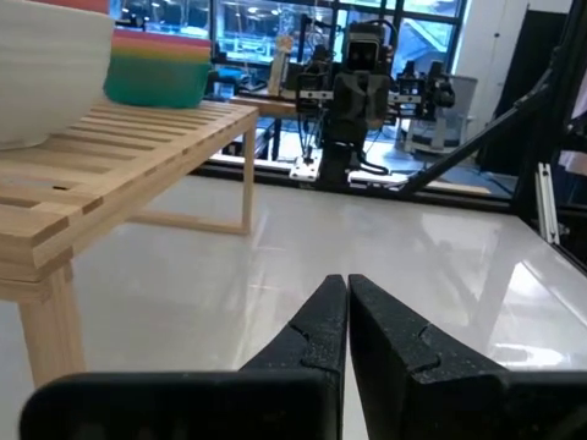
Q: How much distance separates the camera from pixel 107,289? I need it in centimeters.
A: 41.1 centimeters, roughly.
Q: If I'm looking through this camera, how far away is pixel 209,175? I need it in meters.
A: Depth: 0.777 meters.
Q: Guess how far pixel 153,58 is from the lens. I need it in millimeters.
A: Estimated at 379 millimeters.
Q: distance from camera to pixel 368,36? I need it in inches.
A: Somewhere near 21.9 inches.
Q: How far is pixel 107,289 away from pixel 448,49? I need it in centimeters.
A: It comes to 345.1 centimeters.
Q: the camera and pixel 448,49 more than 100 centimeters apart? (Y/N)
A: Y
